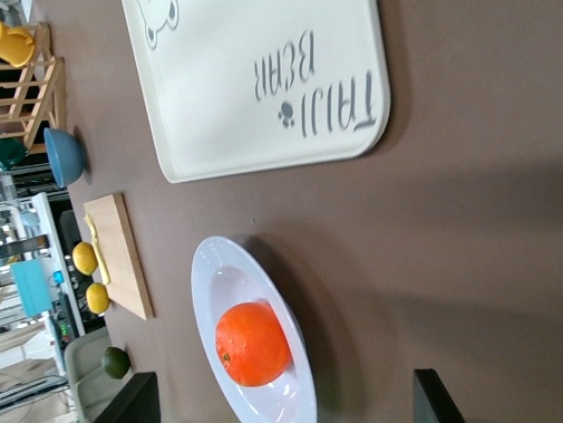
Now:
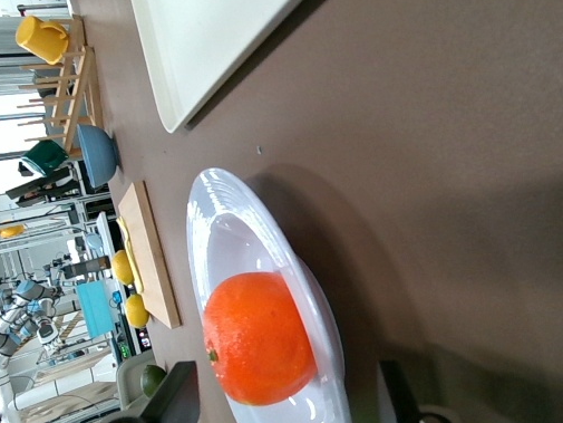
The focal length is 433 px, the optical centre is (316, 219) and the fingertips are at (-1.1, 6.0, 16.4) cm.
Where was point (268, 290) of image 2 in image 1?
[263, 317]
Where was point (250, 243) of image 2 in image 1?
[244, 282]
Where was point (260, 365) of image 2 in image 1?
[258, 363]
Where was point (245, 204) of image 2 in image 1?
[246, 263]
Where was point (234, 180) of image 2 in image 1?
[239, 248]
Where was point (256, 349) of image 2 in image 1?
[257, 354]
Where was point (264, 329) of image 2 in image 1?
[262, 342]
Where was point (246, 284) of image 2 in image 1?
[248, 312]
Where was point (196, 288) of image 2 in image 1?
[195, 303]
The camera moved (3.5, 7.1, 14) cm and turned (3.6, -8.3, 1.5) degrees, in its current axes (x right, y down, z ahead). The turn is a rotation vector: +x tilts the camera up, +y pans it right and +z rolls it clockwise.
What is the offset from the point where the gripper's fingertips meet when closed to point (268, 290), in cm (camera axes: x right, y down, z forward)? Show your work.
Same point in image 1: (263, 317)
Lens distortion: small
Corrected for the turn = (263, 317) rotated by (-3.6, 8.3, -1.5) degrees = (329, 346)
Disparity in x = 329 - 268 = 61 px
Pixels from centre = 329 - 316 = 13 px
Depth = (focal length * move right - pixels from centre * move ahead) / disparity = (433 * 3.5 - 13 * 14) / 61 = (1515.5 - 182) / 61 = 1333.5 / 61 = 21.9 cm
Right of the camera = (x - centre x) * depth / focal length = (268 - 316) * 21.9 / 433 = -2.4 cm
Down from the camera = (y - centre y) * depth / focal length = (290 - 219) * 21.9 / 433 = 3.6 cm
Offset = (right, down, depth) - fingertips = (-2.4, 3.6, 21.9) - (-1.1, 6.0, 16.4) = (-1.3, -2.4, 5.5) cm
Between the fingers? no
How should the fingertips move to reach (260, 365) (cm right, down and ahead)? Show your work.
Same point in image 1: (258, 363)
Lens distortion: small
Corrected for the turn = (258, 363) rotated by (-3.6, 8.3, -1.5) degrees = (325, 393)
Disparity in x = 325 - 260 = 65 px
Pixels from centre = 325 - 316 = 9 px
Depth = (focal length * move right - pixels from centre * move ahead) / disparity = (433 * 3.5 - 9 * 14) / 65 = (1515.5 - 126) / 65 = 1389.5 / 65 = 21.4 cm
Right of the camera = (x - centre x) * depth / focal length = (260 - 316) * 21.4 / 433 = -2.8 cm
Down from the camera = (y - centre y) * depth / focal length = (365 - 219) * 21.4 / 433 = 7.2 cm
Offset = (right, down, depth) - fingertips = (-2.8, 7.2, 21.4) - (-1.1, 6.0, 16.4) = (-1.7, 1.2, 5.0) cm
Between the fingers? no
